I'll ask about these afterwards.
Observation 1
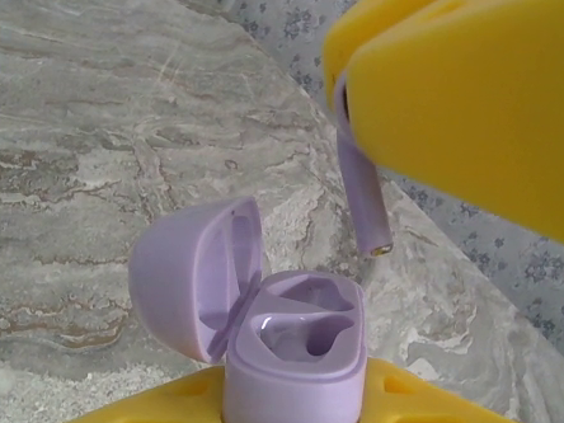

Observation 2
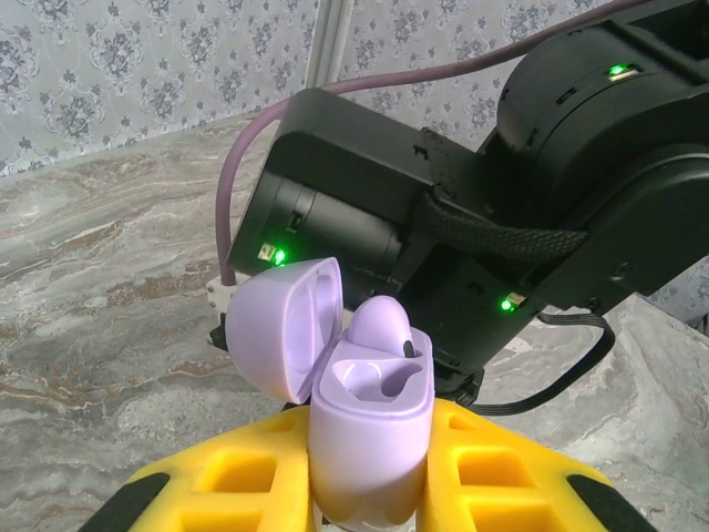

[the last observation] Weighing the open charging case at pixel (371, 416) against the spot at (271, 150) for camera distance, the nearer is the open charging case at pixel (371, 416).
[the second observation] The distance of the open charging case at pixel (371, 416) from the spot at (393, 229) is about 3.5 inches.
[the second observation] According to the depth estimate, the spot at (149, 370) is 13.2 inches from the camera.
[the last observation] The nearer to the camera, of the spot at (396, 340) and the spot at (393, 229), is the spot at (396, 340).
